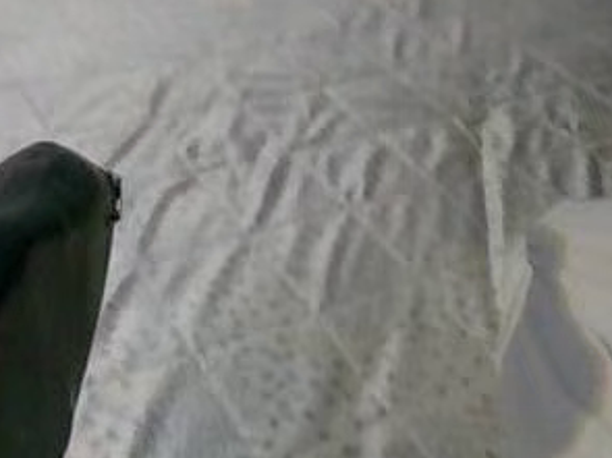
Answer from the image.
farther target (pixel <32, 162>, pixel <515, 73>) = pixel <515, 73>
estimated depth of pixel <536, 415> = 18 in
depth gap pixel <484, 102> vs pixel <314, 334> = 11 in
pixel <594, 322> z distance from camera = 19 in
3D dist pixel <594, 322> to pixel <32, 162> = 17 in
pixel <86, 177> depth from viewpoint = 4 in
